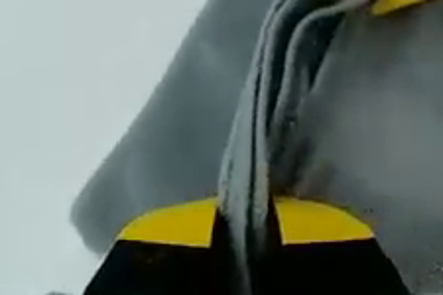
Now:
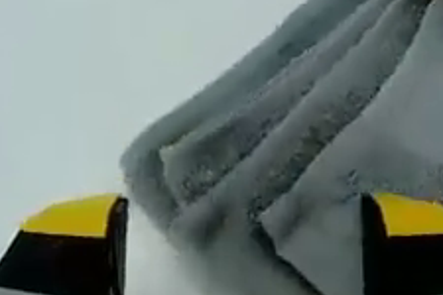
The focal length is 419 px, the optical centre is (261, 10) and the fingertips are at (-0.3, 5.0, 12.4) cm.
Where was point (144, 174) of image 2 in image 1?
[86, 219]
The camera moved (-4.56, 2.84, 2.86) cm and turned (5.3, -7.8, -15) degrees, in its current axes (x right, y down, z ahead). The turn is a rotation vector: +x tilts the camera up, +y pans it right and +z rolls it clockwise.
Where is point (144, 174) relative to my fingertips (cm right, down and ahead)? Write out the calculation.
Same point in image 1: (86, 219)
Lens distortion: too large to triangulate
Depth ≈ 15.2 cm
Right of the camera ≈ -4.6 cm
Down from the camera ≈ 6.5 cm
Offset = (right, down, depth) - fingertips = (-4.6, 6.5, 15.2) - (-0.3, 5.0, 12.4) = (-4.3, 1.5, 2.8) cm
Between the fingers? no
